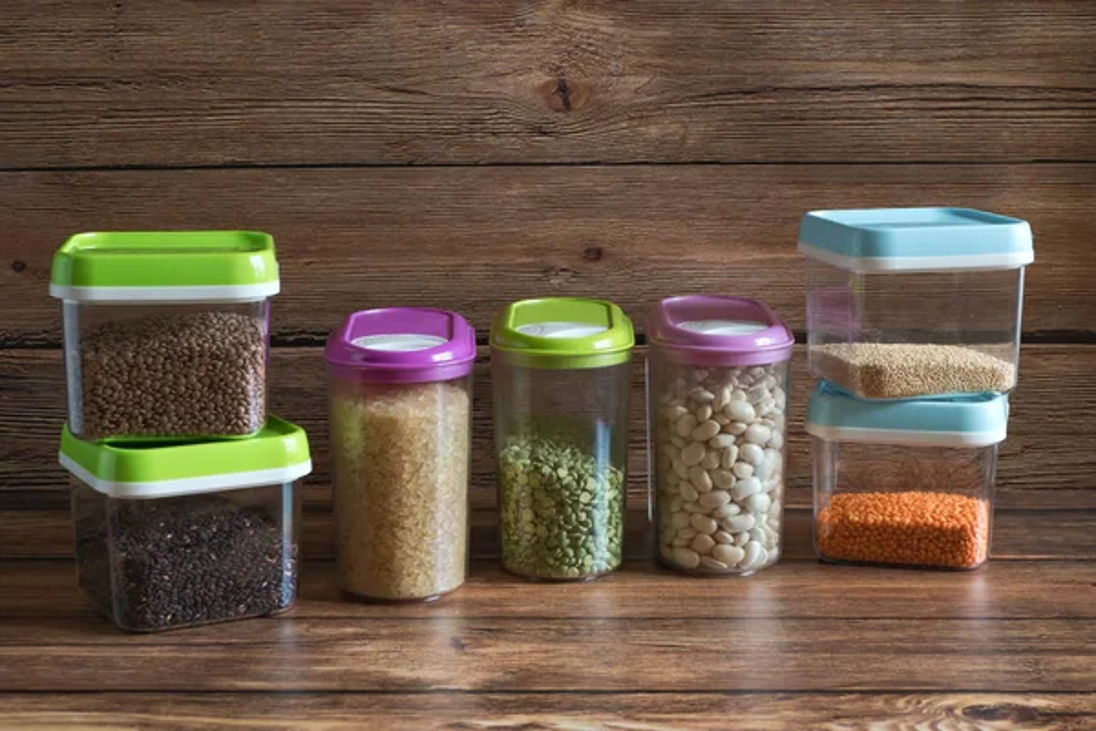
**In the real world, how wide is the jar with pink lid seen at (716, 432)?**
It measures about 0.08m.

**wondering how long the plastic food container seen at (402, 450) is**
My estimate is 0.16m.

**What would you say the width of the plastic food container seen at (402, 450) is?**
Something like 0.08m.

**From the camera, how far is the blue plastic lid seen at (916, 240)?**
Approximately 1.28m.

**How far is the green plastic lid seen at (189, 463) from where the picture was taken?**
It's about 1.22m away.

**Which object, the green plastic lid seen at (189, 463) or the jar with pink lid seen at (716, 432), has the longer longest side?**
Larger one: the jar with pink lid.

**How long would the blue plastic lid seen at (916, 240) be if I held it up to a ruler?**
It measures roughly 0.13m.

